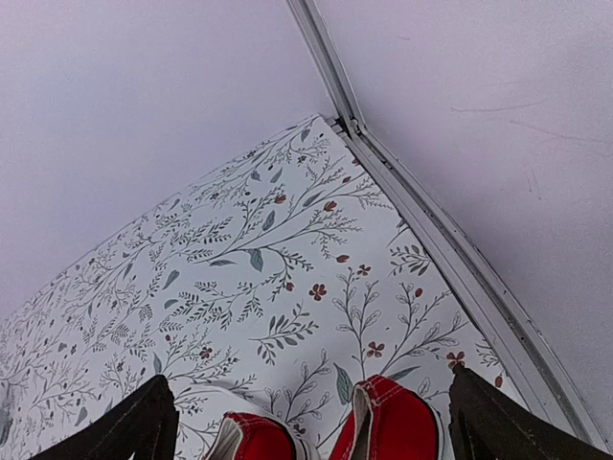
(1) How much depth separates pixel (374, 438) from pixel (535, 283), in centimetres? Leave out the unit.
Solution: 5.6
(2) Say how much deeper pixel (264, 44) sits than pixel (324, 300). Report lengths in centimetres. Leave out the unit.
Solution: 13.8
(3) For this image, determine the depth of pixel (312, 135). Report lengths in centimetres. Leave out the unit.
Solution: 47.0
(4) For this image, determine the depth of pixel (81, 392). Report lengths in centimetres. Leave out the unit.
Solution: 32.2
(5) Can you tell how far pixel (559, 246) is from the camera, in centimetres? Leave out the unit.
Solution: 15.5
